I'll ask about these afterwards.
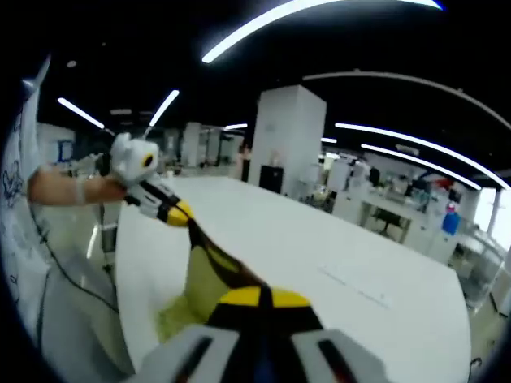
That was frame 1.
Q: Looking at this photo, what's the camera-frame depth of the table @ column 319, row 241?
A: 69 cm
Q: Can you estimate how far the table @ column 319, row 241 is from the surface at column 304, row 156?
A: 260 cm
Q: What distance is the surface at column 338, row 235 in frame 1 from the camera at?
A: 77 cm
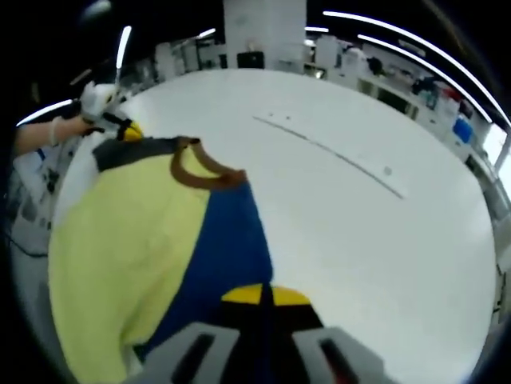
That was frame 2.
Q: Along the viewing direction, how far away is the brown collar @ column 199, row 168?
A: 20 cm
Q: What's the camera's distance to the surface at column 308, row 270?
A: 13 cm
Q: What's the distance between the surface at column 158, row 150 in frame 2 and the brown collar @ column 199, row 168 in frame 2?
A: 12 cm
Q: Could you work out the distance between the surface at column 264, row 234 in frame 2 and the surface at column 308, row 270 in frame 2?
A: 5 cm
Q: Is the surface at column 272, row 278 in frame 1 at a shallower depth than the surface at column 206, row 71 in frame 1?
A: yep
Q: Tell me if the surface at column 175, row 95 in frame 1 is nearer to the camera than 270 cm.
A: nope
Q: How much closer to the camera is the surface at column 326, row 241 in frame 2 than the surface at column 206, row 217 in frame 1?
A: 64 cm
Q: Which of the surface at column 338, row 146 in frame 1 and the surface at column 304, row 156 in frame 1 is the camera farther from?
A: the surface at column 338, row 146 in frame 1
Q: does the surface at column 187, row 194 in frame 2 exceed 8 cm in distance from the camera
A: yep
